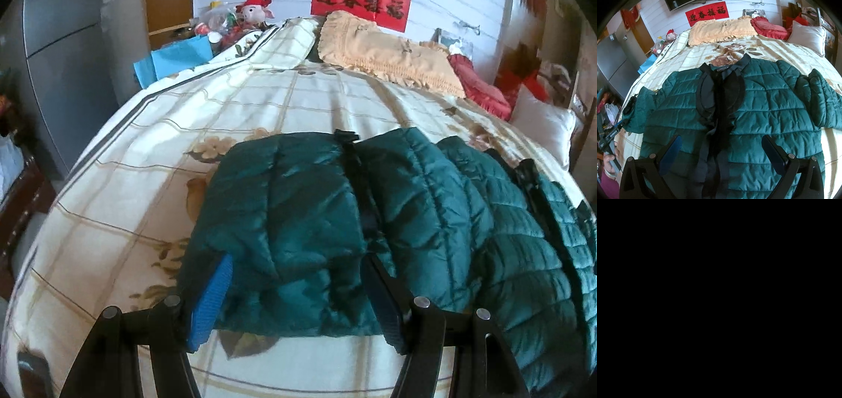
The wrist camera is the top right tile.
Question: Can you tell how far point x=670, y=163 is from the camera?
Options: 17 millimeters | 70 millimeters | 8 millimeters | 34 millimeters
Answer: 70 millimeters

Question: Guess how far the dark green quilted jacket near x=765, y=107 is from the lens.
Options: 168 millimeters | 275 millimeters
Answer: 168 millimeters

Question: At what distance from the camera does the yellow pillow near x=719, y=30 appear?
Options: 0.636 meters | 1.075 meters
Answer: 0.636 meters

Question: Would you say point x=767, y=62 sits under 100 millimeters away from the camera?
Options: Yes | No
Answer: No

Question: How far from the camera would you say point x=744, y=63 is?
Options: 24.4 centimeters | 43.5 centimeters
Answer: 24.4 centimeters

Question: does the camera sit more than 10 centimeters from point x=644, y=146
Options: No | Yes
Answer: Yes

